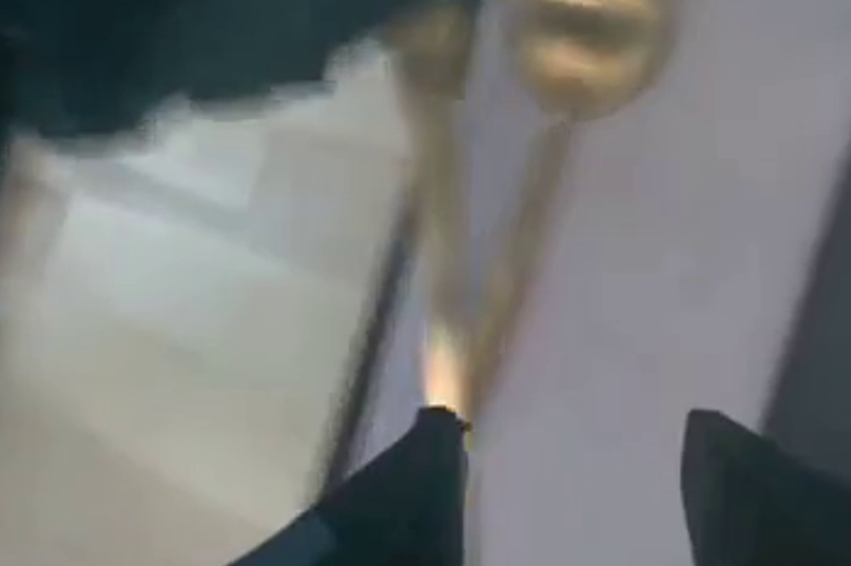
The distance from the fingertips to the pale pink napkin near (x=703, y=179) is 14.8 centimetres.
